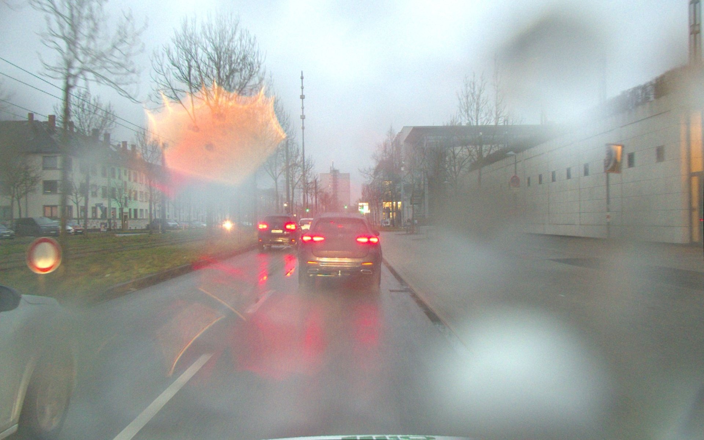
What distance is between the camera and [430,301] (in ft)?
35.9

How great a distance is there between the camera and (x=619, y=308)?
29.8 feet

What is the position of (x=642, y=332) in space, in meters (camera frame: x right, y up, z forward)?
(3.50, -1.35, 7.27)

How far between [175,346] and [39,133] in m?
5.38

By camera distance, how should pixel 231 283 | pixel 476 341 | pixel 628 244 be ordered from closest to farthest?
pixel 476 341 < pixel 231 283 < pixel 628 244

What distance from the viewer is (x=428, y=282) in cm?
1379

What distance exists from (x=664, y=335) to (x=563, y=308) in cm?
229

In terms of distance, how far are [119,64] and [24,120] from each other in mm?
3078

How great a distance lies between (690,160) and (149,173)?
42434mm

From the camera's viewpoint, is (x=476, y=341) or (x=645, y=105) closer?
(x=476, y=341)

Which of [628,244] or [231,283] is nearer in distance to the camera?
[231,283]

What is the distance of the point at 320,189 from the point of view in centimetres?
1232

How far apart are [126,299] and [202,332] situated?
3.75m

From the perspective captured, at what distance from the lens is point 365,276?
1236 centimetres

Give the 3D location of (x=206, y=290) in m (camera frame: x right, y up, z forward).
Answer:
(-3.16, -1.49, 12.36)

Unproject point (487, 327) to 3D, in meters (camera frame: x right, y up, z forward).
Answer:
(1.77, -1.44, 8.05)

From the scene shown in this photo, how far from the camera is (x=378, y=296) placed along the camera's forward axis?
12275 millimetres

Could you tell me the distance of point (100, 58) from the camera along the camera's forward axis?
41.5ft

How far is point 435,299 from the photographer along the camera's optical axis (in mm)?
11177

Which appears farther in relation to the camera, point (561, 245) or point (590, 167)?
point (590, 167)

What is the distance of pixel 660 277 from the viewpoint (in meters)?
12.4

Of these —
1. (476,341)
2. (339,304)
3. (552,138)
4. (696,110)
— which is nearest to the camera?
(476,341)

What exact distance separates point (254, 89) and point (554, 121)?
15.7 meters
